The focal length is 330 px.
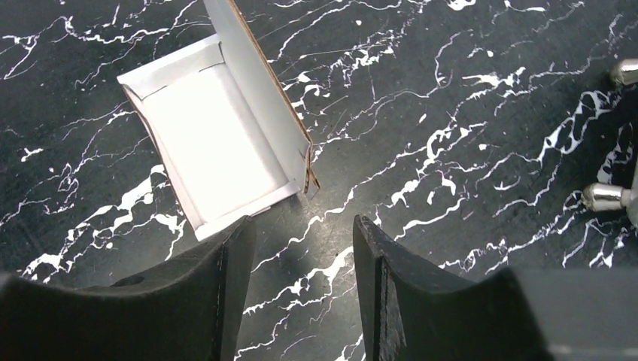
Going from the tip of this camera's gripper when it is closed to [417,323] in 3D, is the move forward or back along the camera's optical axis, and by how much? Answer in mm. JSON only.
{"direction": "back", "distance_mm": 95}

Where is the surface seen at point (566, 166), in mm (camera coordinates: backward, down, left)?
(-294, -16, -225)

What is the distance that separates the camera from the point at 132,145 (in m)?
0.25

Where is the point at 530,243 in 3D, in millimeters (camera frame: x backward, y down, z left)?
(-279, 51, -182)

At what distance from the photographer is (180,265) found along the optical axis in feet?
0.29

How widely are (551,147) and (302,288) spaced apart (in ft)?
0.84

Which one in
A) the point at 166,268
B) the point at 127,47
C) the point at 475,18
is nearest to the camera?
the point at 166,268

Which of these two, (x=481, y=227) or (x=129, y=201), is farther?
(x=481, y=227)

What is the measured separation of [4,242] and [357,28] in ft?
1.05

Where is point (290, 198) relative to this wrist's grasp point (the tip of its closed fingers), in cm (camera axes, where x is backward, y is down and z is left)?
(-11.1, -0.6, 1.6)

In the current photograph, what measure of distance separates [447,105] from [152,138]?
247mm

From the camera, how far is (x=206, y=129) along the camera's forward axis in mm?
259

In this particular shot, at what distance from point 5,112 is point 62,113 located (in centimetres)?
3.9

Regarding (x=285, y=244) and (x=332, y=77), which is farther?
(x=332, y=77)

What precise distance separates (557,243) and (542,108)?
0.12 m

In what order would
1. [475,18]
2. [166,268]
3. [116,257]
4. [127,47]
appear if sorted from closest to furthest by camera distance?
[166,268] → [116,257] → [127,47] → [475,18]

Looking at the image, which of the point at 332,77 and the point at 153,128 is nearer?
the point at 153,128

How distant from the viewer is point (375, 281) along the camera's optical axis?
89 millimetres

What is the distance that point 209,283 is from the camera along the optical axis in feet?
0.27

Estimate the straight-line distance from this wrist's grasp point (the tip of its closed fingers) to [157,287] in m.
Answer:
0.09

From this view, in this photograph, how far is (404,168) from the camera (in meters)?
0.28

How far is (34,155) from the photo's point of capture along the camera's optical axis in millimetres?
242

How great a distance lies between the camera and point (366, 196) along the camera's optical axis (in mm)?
268

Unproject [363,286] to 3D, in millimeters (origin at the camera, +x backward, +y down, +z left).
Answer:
(-110, 34, -15)

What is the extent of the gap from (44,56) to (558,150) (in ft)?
1.45

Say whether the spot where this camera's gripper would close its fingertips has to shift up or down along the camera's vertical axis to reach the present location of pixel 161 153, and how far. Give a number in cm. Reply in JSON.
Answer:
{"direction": "up", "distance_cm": 4.1}

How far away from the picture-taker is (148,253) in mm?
242
